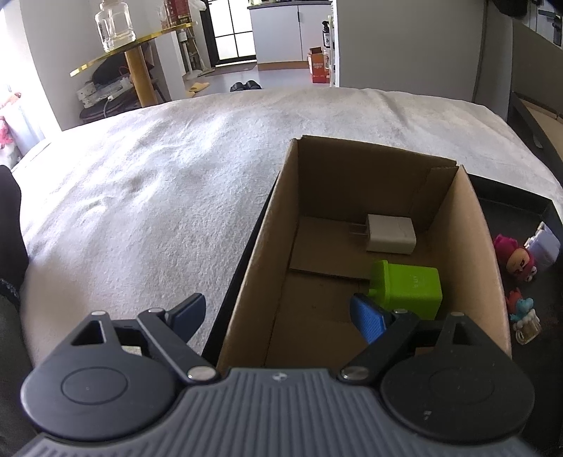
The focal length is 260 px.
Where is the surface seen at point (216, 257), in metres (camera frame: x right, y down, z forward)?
(-0.060, 0.023, 0.254)

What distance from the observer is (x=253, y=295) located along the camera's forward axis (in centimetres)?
12.9

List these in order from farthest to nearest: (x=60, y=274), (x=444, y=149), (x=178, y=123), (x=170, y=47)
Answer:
1. (x=170, y=47)
2. (x=178, y=123)
3. (x=444, y=149)
4. (x=60, y=274)

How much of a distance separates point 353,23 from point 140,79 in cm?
108.5

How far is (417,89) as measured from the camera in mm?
1210

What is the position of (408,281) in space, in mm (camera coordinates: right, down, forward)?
(90, 32, 163)

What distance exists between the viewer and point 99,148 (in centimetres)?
53.6

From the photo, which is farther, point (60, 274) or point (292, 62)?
point (292, 62)

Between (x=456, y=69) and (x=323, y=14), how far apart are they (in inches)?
55.18

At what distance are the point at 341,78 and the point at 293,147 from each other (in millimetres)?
1407

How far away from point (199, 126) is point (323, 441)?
1.852 ft

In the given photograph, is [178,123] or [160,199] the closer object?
[160,199]

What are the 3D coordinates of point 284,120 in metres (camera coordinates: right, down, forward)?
(0.012, -0.219, 0.470)

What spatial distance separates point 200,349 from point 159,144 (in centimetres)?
42.8

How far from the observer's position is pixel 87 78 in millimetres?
1094

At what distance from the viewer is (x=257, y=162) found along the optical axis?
365mm

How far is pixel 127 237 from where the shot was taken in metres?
0.290

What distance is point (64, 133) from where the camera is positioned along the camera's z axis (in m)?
0.751

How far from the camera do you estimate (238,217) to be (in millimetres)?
288

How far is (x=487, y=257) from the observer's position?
0.122 m

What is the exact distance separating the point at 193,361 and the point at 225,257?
19.2cm

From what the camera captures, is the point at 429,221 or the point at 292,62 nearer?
the point at 429,221

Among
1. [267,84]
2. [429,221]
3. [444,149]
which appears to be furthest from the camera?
[267,84]
